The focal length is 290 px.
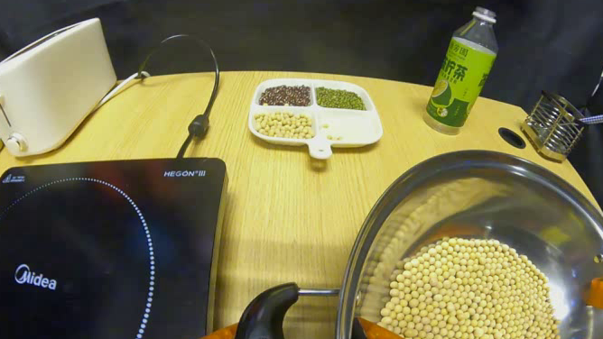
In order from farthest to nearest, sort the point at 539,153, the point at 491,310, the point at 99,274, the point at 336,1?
1. the point at 336,1
2. the point at 539,153
3. the point at 491,310
4. the point at 99,274

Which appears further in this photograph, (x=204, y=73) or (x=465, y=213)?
(x=204, y=73)

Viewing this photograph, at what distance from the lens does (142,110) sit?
0.351m

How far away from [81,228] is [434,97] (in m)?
0.411

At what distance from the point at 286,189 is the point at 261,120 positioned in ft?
0.355

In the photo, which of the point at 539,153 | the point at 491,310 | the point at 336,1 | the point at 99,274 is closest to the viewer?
the point at 99,274

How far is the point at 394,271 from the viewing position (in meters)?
0.179

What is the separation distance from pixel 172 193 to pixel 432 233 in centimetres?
19.3

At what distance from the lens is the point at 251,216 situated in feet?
0.789

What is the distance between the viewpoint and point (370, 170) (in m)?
0.295

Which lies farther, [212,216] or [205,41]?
[205,41]

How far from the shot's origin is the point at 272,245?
0.221 m

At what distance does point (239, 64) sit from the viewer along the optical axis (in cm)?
50.3

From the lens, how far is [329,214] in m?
0.249

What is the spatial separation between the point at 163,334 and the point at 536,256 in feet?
0.964

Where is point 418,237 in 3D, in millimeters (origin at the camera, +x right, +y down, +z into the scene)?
(84, 54, 189)

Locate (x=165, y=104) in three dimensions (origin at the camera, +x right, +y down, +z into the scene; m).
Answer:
(-0.188, -0.108, 0.364)

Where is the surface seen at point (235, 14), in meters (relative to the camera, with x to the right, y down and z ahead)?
(-0.116, -0.312, 0.432)

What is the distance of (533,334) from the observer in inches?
5.25

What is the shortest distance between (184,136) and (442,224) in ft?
0.924

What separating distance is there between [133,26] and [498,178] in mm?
597

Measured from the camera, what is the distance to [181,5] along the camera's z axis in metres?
0.401

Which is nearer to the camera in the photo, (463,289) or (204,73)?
(463,289)
